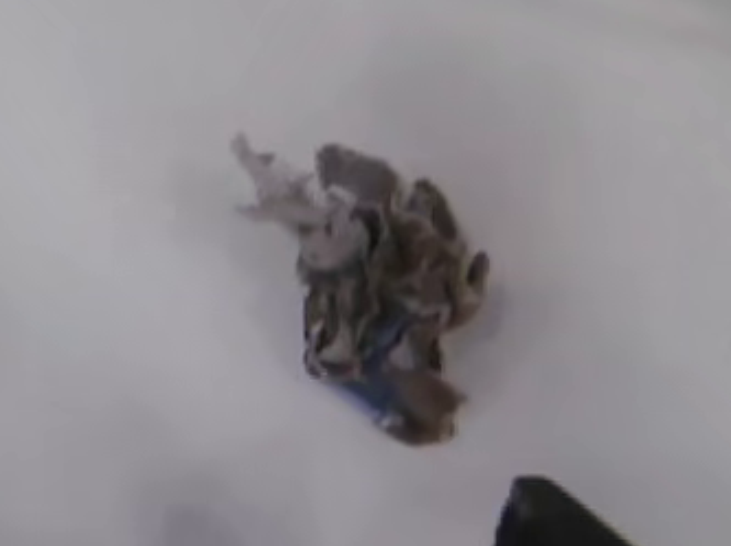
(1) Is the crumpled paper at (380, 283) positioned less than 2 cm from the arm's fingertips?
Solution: No.
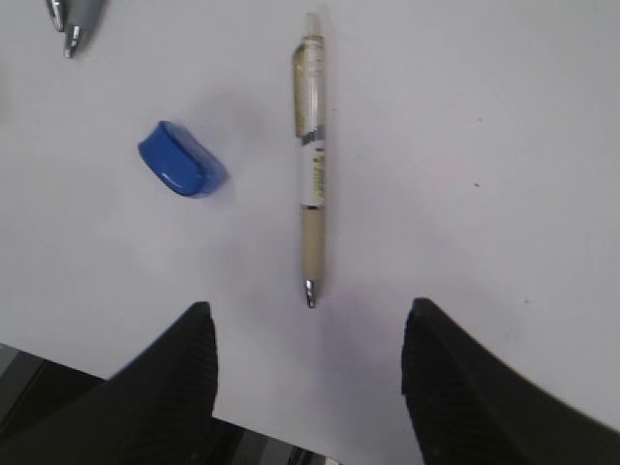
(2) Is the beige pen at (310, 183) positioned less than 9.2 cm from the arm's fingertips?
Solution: No.
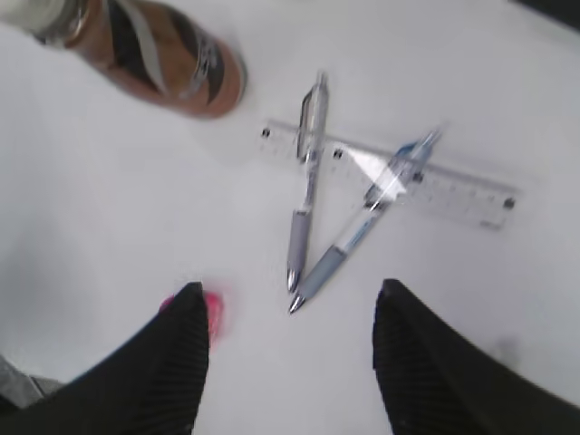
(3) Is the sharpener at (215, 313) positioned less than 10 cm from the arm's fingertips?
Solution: No.
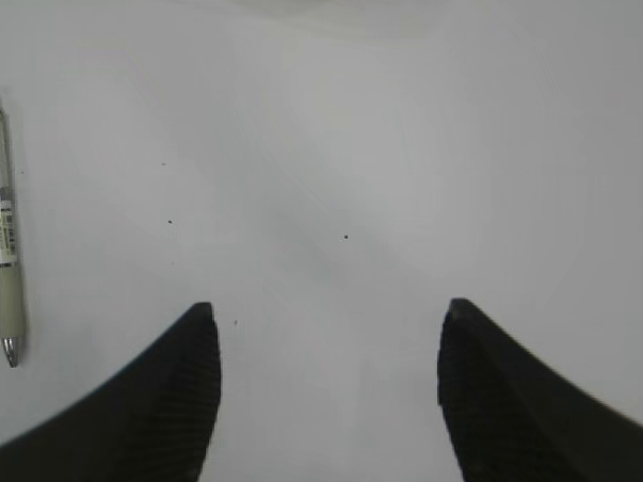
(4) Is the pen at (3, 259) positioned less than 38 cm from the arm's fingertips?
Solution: Yes.
